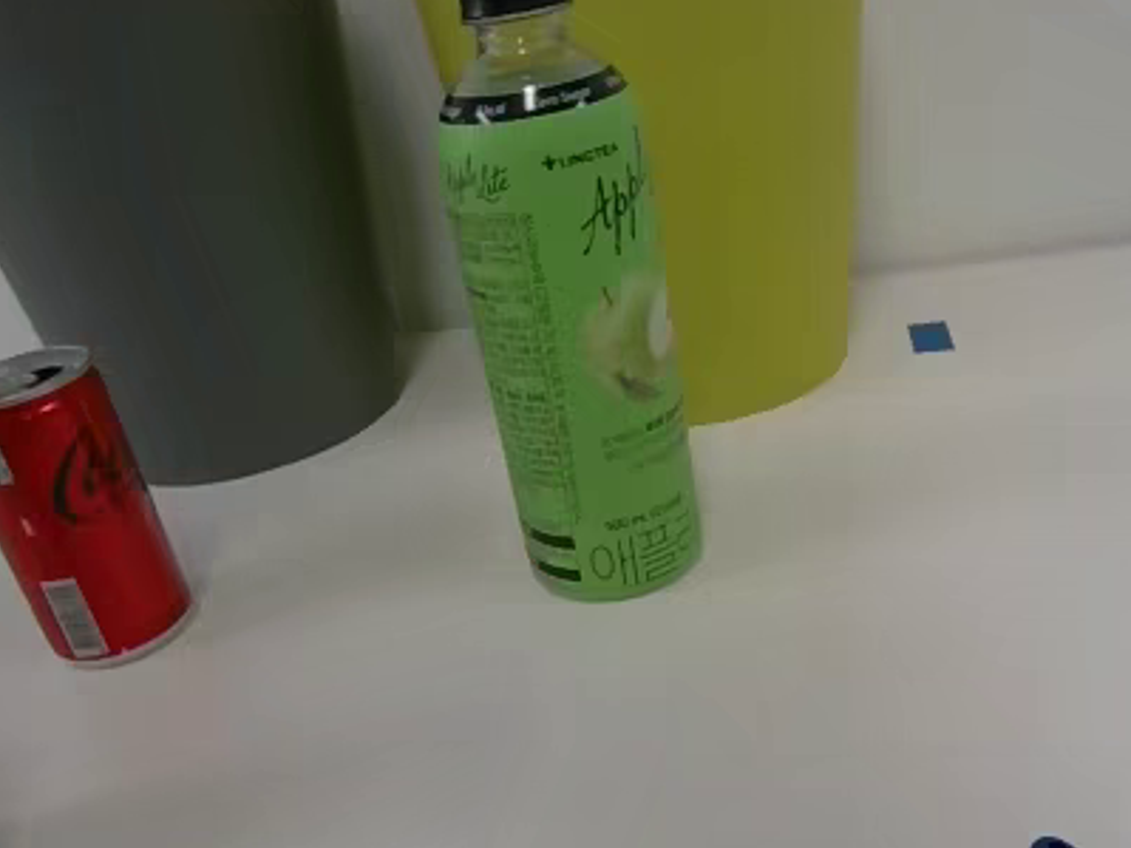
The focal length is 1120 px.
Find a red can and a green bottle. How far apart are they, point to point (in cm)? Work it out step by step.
Red can: pixel (55, 475), depth ≈ 36.6 cm
Green bottle: pixel (548, 182), depth ≈ 31.0 cm
Difference in the image plane ≈ 18.4 cm
Depth difference = 36.6 − 31.0 = 5.6 cm
Total distance = √(difference in the image plane² + depth difference²) = √(18.4² + 5.6²) = 19.2 cm
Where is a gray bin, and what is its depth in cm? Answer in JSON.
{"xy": [179, 157], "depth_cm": 45.1}
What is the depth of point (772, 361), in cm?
49.2
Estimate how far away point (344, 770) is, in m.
0.332
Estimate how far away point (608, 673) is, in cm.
35.2
